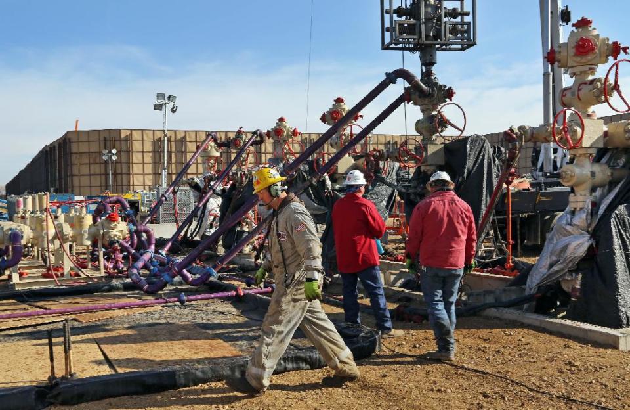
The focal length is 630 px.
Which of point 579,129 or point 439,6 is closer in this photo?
point 579,129

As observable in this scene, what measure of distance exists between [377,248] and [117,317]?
3.27 meters

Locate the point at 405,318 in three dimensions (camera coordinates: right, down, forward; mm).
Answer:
(1088, 1365, 7547)

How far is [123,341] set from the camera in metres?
6.34

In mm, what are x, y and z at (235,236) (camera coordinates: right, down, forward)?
(-1916, 749, 15047)

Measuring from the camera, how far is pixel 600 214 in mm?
7133

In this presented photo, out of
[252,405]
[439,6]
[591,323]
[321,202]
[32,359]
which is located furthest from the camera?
[439,6]

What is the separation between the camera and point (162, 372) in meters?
4.81

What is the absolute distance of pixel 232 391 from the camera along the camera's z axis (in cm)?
481

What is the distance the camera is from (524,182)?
46.9 feet

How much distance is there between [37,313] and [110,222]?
4.30m

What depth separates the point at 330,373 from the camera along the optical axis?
5.30 m

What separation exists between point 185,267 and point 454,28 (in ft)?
55.0

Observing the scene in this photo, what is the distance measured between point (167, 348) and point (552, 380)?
350cm

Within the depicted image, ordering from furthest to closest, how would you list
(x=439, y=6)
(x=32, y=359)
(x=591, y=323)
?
(x=439, y=6), (x=591, y=323), (x=32, y=359)

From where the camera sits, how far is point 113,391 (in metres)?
4.62

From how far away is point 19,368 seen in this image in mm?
5340

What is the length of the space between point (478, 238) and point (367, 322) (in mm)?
2330

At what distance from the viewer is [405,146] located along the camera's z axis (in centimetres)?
998

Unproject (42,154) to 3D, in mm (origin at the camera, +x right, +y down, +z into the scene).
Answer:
(-19491, -3636, 44750)

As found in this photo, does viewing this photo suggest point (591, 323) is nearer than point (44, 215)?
Yes

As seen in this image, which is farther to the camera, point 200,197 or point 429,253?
point 200,197

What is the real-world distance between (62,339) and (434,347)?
12.6 feet
